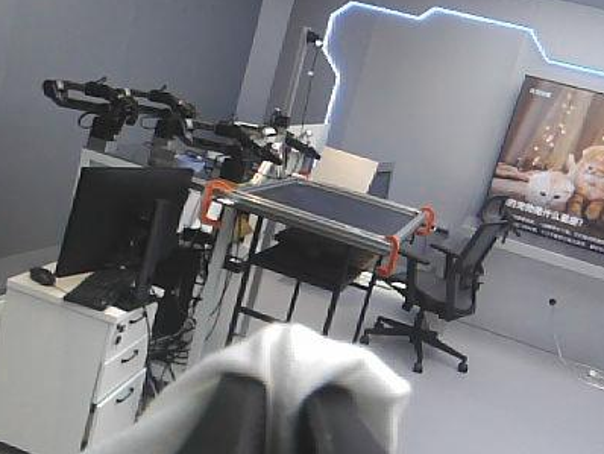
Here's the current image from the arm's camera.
Q: does the point at x=255, y=401 exceed 0.06 m in distance from the camera
Return a boolean.
A: True
Q: Determine the distance from the point at x=47, y=431 to the point at x=217, y=328.
A: Just about 1.12 m.
Q: What is the distance between the camera and the point at x=504, y=151?
A: It's 5.53 m away.
Q: Tell me how far into the scene the point at x=217, y=328 sits, measured from the camera.
A: Maybe 3.56 m.
Q: Give me the difference in range between the point at x=15, y=202 and the point at x=47, y=431, the first being farther.
A: Approximately 1.33 m.
Q: How far into the scene is the point at x=198, y=25, counting from the camera?
A: It's 5.19 m away.
